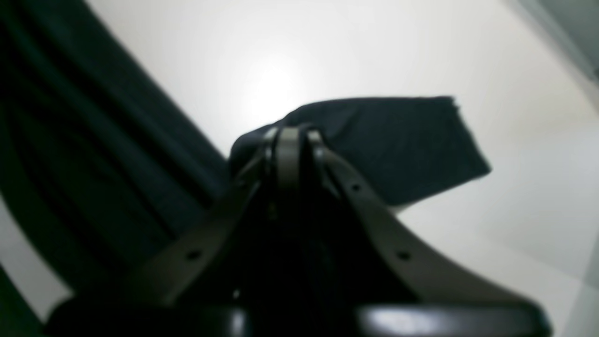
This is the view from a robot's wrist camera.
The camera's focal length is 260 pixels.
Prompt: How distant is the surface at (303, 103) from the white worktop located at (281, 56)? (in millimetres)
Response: Just about 53 mm.

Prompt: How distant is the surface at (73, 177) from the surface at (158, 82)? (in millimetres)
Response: Just about 95 mm.

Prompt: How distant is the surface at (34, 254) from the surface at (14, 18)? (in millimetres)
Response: Just about 182 mm.

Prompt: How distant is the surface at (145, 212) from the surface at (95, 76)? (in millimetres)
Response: Just about 114 mm.

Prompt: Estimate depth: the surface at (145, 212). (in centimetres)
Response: That's 18.7 cm.

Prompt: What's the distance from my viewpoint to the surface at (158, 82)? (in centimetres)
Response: It's roughly 21.5 cm from the lens.

